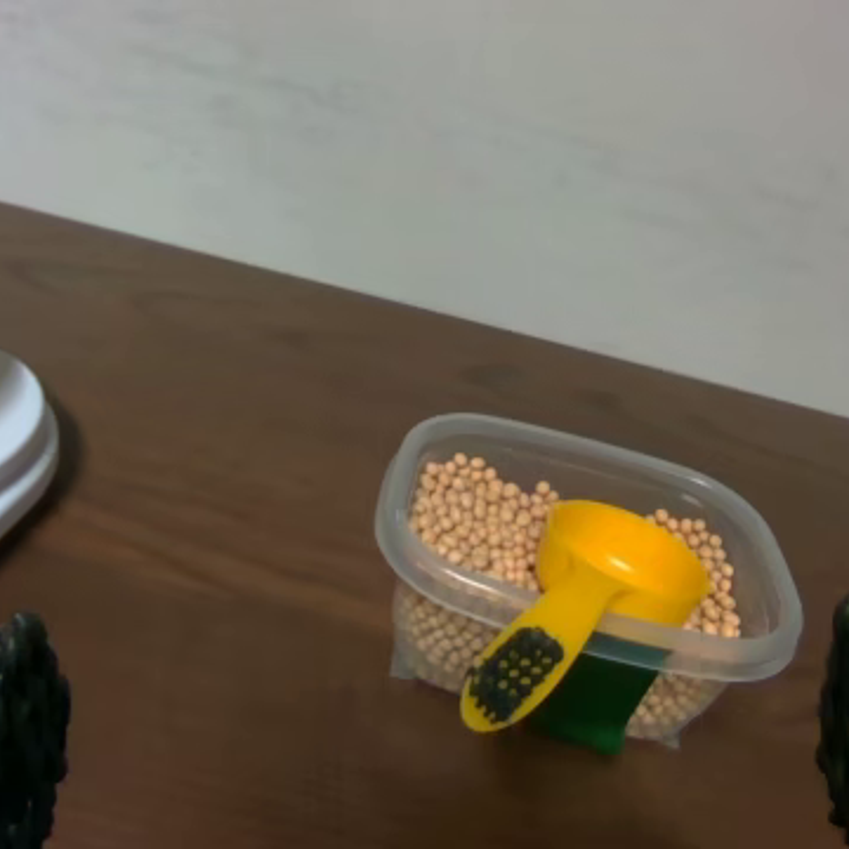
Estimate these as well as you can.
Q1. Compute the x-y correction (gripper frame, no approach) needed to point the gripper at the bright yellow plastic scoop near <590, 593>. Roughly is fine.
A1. 5 cm to the right / 9 cm down

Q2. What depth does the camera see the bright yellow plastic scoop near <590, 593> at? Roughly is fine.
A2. ~26 cm

